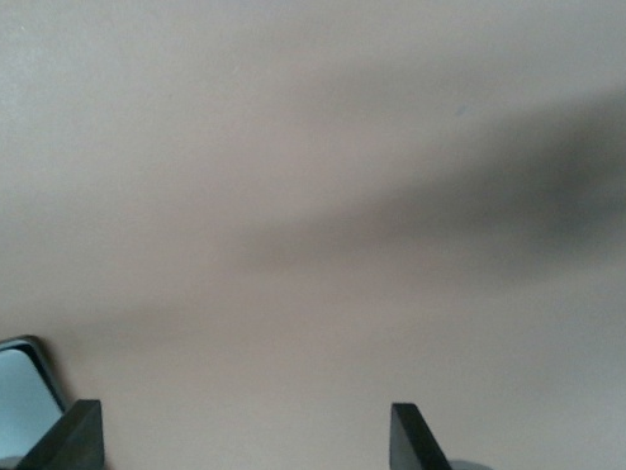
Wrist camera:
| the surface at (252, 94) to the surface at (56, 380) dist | 10.2 in |
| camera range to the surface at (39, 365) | 13.7 in |
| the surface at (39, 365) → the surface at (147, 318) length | 3.4 in |
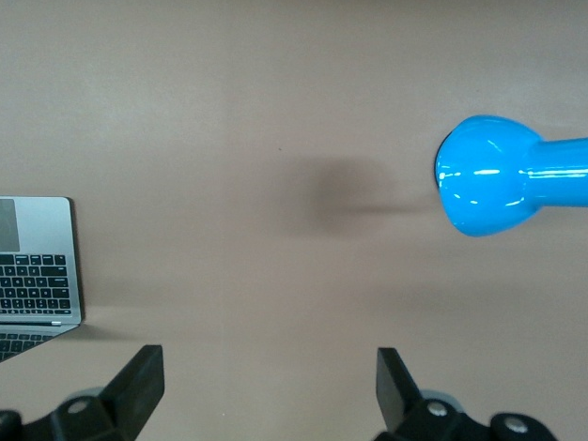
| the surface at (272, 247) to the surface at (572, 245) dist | 19.2 in |
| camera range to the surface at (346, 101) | 21.5 in |
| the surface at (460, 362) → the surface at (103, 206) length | 25.4 in |
